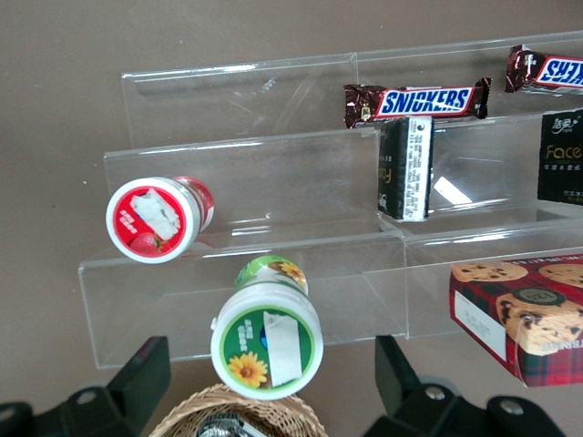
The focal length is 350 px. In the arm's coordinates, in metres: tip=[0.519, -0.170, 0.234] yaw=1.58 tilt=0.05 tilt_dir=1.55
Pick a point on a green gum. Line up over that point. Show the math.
Green gum: pixel (267, 340)
Going straight down, the gripper lands at: (274, 328)
Error right in the image ~ -0.004 m
Error up in the image ~ -0.005 m
Image right, in the arm's axes = (cos(yaw), sin(yaw)) = (cos(1.58), sin(1.58)) = (-0.009, 1.000)
Image up, in the arm's axes = (-sin(yaw), cos(yaw)) = (-1.000, -0.009)
Move = error right * image right + error up * image up = -0.004 * (-0.009, 1.000) + (-0.005) * (-1.000, -0.009) = (0.005, -0.004) m
New position = tip + move = (0.519, -0.170) + (0.005, -0.004) = (0.524, -0.174) m
Distance to move = sqrt(0.005**2 + (-0.004)**2) = 0.006 m
Lined up to begin with (within 0.02 m)? 0.006 < 0.02, so yes
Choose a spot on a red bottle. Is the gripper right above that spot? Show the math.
Red bottle: pixel (156, 217)
Going straight down, the gripper lands at: (274, 328)
Error right in the image ~ -0.074 m
Error up in the image ~ 0.048 m
Image right, in the arm's axes = (cos(yaw), sin(yaw)) = (cos(1.58), sin(1.58)) = (-0.009, 1.000)
Image up, in the arm's axes = (-sin(yaw), cos(yaw)) = (-1.000, -0.009)
Move = error right * image right + error up * image up = -0.074 * (-0.009, 1.000) + 0.048 * (-1.000, -0.009) = (-0.047, -0.074) m
New position = tip + move = (0.519, -0.170) + (-0.047, -0.074) = (0.472, -0.244) m
Distance to move = sqrt((-0.047)**2 + (-0.074)**2) = 0.088 m
Lined up (within 0.02 m)? 0.088 >= 0.02, so no
